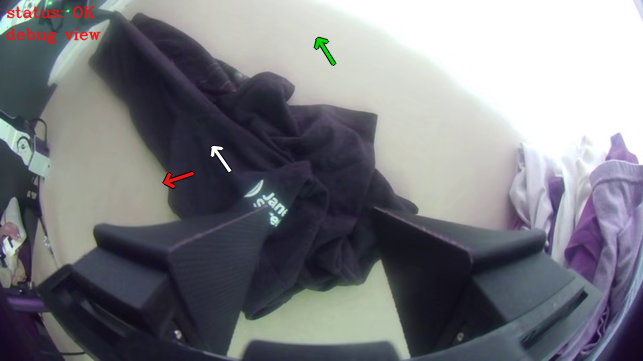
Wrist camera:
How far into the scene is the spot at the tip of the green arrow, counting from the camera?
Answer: 12.2 inches
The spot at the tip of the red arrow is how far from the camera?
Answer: 9.2 inches
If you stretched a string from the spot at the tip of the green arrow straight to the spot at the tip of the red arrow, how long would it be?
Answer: 11.3 inches
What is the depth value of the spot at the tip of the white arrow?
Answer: 8.2 inches
